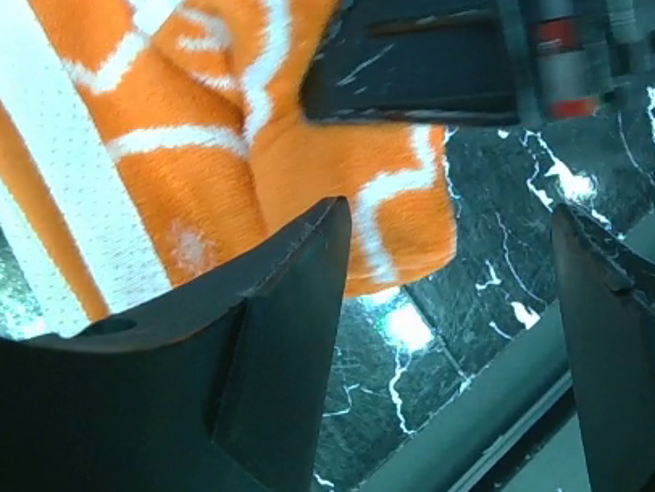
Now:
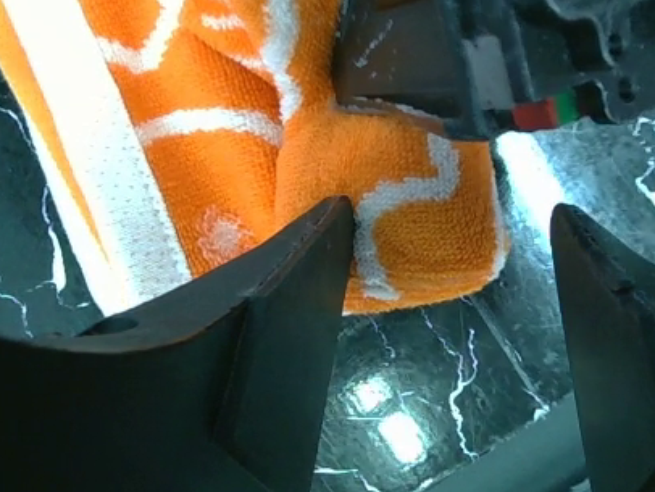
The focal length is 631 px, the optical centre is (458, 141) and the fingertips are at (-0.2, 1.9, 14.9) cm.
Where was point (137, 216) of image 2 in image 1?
[117, 231]
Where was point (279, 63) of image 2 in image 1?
[259, 81]
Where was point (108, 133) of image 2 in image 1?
[82, 151]
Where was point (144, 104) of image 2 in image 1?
[107, 123]
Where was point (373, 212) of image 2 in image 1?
[371, 207]
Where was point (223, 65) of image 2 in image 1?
[189, 84]
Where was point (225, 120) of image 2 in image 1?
[194, 135]
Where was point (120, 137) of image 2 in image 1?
[93, 155]
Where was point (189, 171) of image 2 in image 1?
[152, 187]
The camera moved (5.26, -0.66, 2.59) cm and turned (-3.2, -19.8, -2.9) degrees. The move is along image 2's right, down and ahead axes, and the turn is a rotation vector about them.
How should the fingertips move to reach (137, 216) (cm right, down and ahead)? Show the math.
In image 1: (117, 231)
Lens distortion: small
Without the rotation = (117, 231) rotated by (3.2, 19.8, 2.9) degrees = (361, 177)
Parallax in x = 361 − 137 = 224 px
Pixels from centre = 361 − 458 = -97 px
Depth = (focal length × move right − pixels from centre × move ahead) ÷ parallax = (631 × 5.26 − (-97) × 2.59) ÷ 224 = (3319.06 − (-251.23)) ÷ 224 = 3570.29 ÷ 224 = 15.9 cm
Right of the camera = (x − centre x) × depth ÷ focal length = (137 − 458) × 15.9 ÷ 631 = -8.1 cm
Down from the camera = (y − centre y) × depth ÷ focal length = (216 − 141) × 15.9 ÷ 631 = 1.9 cm
From the fingertips = (right, down, depth) − fingertips = (-8.1, 1.9, 15.9) − (-0.2, 1.9, 14.9) = (-7.9, 0.0, 1.0) cm
If I closed now, would that point be between the fingertips? no
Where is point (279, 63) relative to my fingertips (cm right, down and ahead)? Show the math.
In image 1: (259, 81)
Lens distortion: small
Without the rotation = (259, 81) rotated by (3.2, 19.8, 2.9) degrees = (487, 44)
Parallax in x = 487 − 279 = 208 px
Pixels from centre = 487 − 458 = 29 px
Depth = (focal length × move right − pixels from centre × move ahead) ÷ parallax = (631 × 5.26 − 29 × 2.59) ÷ 208 = (3319.06 − 75.11) ÷ 208 = 3243.95 ÷ 208 = 15.6 cm
Right of the camera = (x − centre x) × depth ÷ focal length = (279 − 458) × 15.6 ÷ 631 = -4.4 cm
Down from the camera = (y − centre y) × depth ÷ focal length = (63 − 141) × 15.6 ÷ 631 = -1.9 cm
From the fingertips = (right, down, depth) − fingertips = (-4.4, -1.9, 15.6) − (-0.2, 1.9, 14.9) = (-4.2, -3.8, 0.7) cm
If I closed now, would that point be between the fingertips? no
